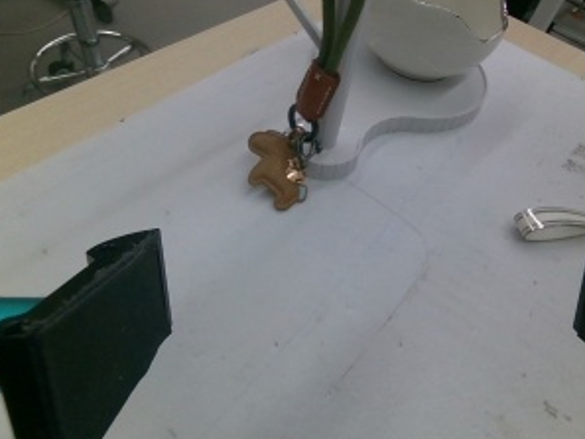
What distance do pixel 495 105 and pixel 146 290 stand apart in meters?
0.40

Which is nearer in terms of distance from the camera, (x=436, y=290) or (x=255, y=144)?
(x=436, y=290)

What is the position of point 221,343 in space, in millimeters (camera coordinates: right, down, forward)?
(-38, 67, 234)

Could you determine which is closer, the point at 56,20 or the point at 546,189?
the point at 546,189

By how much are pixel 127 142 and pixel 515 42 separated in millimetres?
468

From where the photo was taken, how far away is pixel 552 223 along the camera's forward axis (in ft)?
0.93

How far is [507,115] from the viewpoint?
0.39 meters

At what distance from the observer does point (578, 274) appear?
0.926 ft

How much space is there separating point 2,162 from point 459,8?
0.40 m

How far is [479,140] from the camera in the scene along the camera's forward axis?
36.1cm

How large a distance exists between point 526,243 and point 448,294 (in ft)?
0.27

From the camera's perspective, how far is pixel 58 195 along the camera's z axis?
0.28 m

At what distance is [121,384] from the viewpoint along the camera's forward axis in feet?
0.25

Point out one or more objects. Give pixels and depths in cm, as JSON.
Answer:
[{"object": "mat", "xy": [290, 296], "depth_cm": 25.4}]

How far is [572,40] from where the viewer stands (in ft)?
5.77

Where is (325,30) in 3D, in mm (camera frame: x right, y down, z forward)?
(19, -106, 239)

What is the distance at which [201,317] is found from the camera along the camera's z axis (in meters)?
0.24

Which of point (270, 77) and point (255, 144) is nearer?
point (255, 144)
